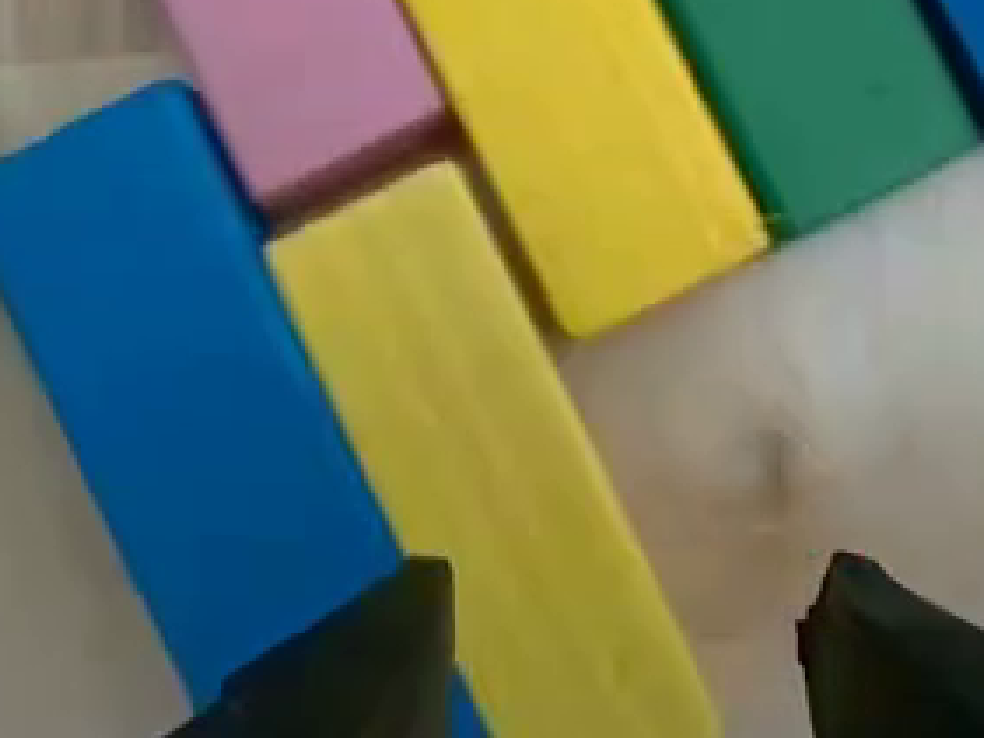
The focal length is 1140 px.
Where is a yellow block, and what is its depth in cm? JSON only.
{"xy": [446, 393], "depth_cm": 12.7}
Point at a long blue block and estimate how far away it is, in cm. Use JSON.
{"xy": [113, 225], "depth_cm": 13.0}
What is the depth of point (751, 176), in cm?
12.5
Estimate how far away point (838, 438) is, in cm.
13.8
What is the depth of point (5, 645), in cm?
14.5
